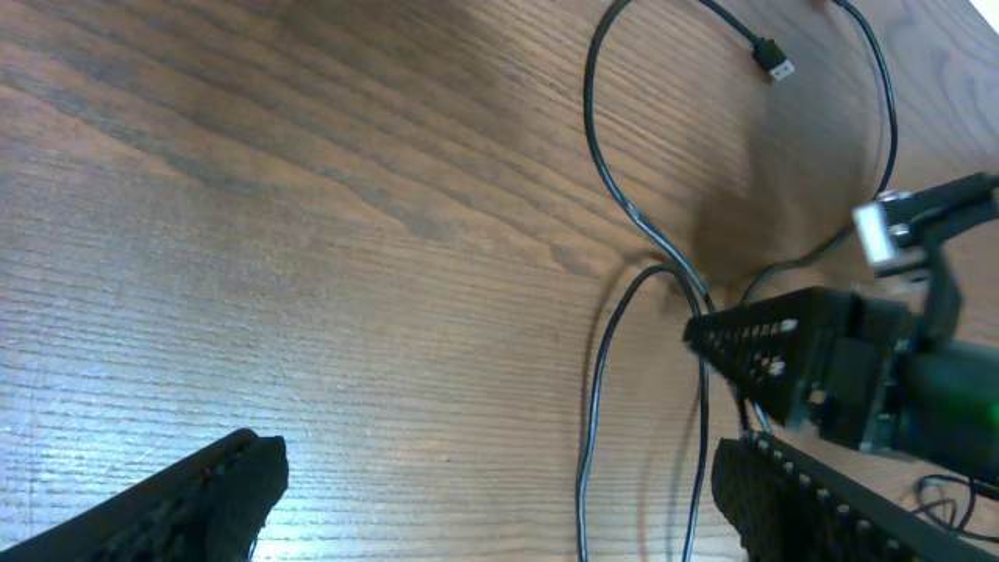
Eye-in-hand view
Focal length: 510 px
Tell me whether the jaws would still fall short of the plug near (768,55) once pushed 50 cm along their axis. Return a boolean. false
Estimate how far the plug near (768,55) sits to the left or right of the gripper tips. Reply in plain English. In the left-right direction, the plug near (768,55) is displaced from the claw by 18.0 cm to the right.
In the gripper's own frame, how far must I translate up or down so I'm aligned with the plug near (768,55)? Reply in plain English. The up/down offset of the plug near (768,55) from the tool axis, in the tool frame, is 6.0 cm up.
